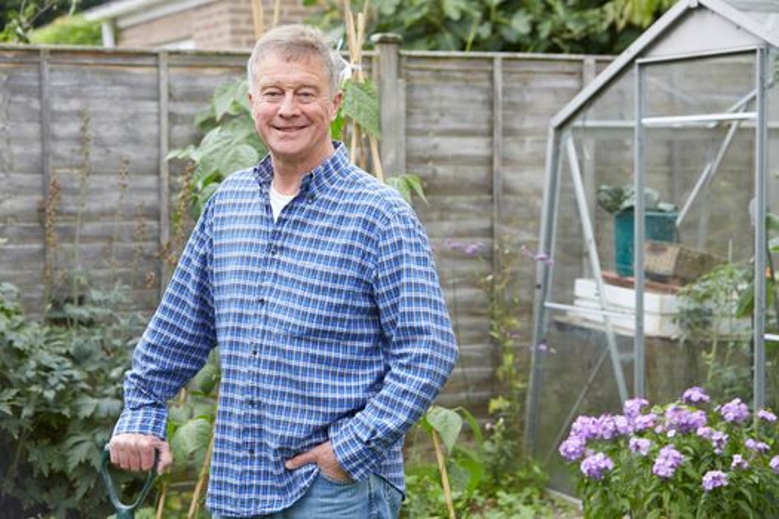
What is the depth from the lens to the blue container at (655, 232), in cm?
598.8
